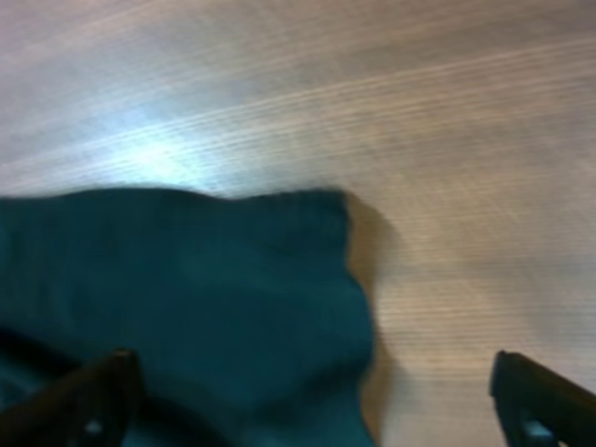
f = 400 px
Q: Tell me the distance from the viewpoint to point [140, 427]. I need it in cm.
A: Approx. 26.0cm
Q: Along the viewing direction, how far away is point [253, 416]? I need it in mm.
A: Approx. 234mm
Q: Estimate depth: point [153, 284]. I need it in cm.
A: Approx. 24.4cm
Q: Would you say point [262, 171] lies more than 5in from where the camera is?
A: Yep
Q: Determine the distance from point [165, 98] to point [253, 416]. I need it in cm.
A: Approx. 18.7cm
